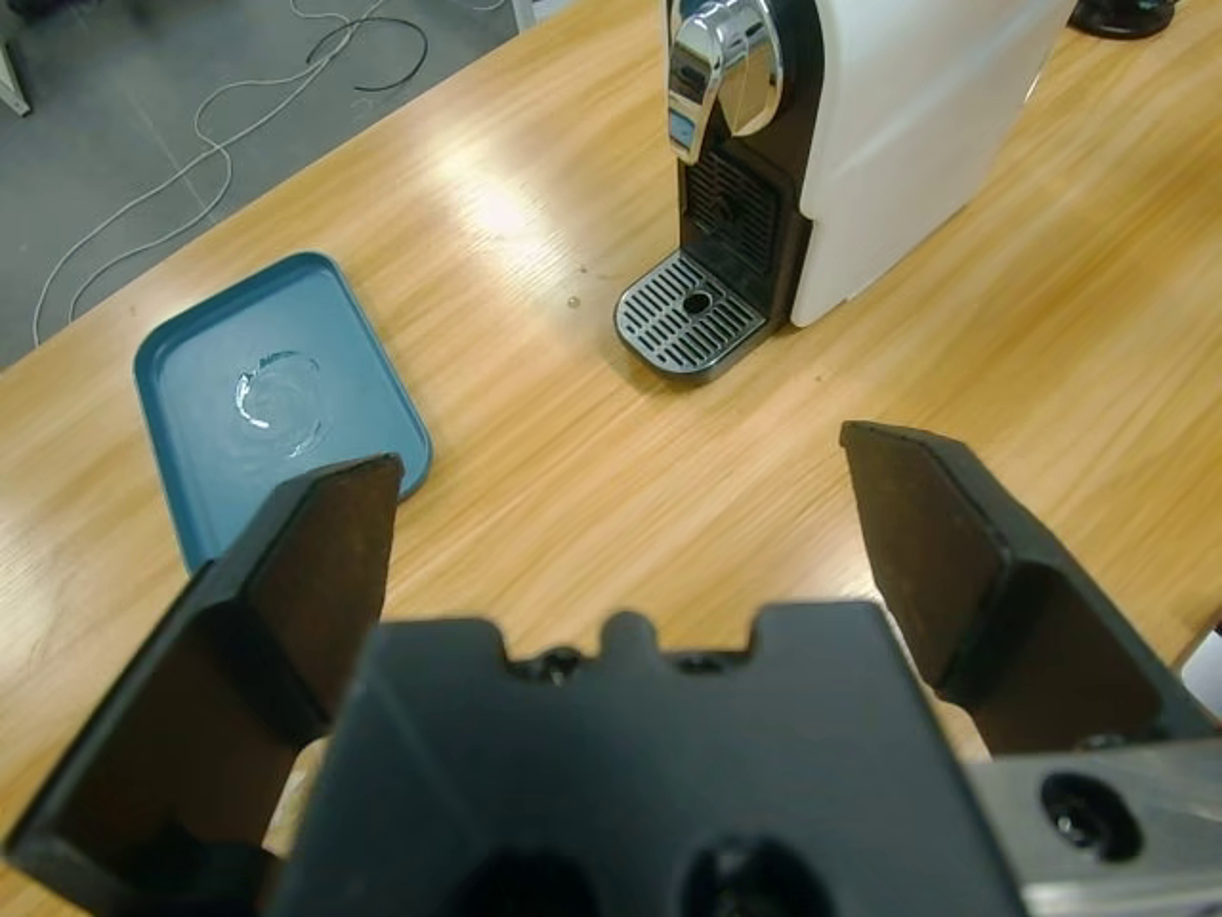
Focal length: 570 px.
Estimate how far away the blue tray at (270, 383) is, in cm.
39.7
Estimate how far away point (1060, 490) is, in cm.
32.6
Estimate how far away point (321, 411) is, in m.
0.399
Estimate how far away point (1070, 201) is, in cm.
39.7
